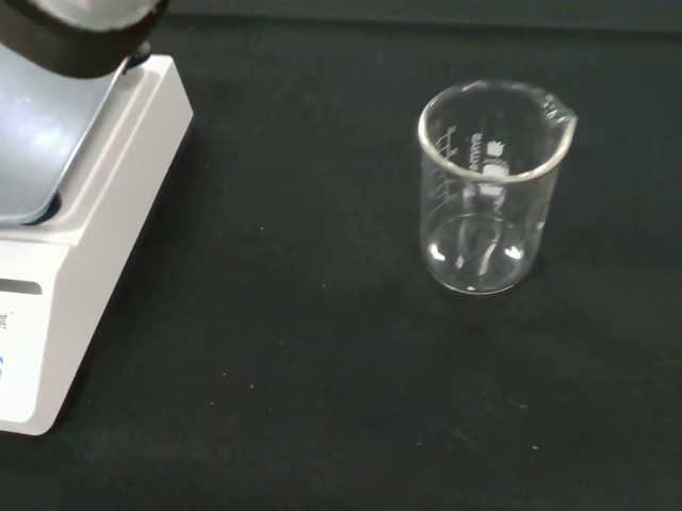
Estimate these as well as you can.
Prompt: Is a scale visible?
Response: yep

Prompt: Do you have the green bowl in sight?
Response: nope

